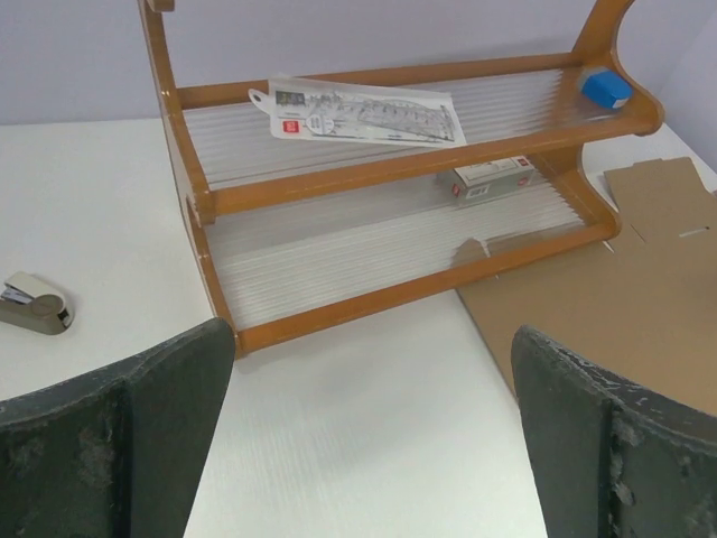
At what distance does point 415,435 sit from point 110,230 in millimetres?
367

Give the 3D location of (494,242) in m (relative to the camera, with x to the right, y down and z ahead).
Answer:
(0.165, -0.032, 0.576)

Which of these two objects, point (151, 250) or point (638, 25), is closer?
point (151, 250)

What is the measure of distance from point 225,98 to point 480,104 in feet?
0.80

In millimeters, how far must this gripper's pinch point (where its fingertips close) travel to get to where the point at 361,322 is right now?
336

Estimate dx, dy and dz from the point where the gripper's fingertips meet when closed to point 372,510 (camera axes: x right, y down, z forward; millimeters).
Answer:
(7, 173, 231)

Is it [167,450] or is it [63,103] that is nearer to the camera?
[167,450]

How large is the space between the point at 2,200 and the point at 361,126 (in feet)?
1.25

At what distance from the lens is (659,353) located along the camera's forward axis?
0.51 m

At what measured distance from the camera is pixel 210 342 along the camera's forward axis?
0.13 meters

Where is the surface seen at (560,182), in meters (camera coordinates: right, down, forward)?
(0.281, -0.120, 0.652)

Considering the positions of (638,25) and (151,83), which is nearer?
(151,83)

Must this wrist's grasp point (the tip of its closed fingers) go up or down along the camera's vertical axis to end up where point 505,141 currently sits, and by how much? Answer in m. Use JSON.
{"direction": "up", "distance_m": 0.136}

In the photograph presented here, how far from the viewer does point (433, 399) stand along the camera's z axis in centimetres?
44.3

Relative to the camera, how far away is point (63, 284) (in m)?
0.47

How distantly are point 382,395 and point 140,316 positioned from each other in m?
0.23

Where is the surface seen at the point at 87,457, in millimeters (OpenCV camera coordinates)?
(-44, 31, 81)

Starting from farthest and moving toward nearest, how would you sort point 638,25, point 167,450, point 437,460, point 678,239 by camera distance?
point 638,25 > point 678,239 > point 437,460 > point 167,450

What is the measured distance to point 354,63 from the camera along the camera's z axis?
621mm

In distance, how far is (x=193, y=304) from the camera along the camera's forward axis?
0.47 m

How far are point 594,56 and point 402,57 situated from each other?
236 millimetres

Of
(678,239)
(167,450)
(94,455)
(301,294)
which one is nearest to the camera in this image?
(94,455)

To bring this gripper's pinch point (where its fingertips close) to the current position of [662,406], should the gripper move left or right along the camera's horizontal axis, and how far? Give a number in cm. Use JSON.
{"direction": "right", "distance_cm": 5.0}

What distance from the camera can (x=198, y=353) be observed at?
4.94 inches

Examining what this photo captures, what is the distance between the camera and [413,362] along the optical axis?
464 millimetres

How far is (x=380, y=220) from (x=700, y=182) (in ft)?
1.74

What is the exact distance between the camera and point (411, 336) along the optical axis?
1.580 ft
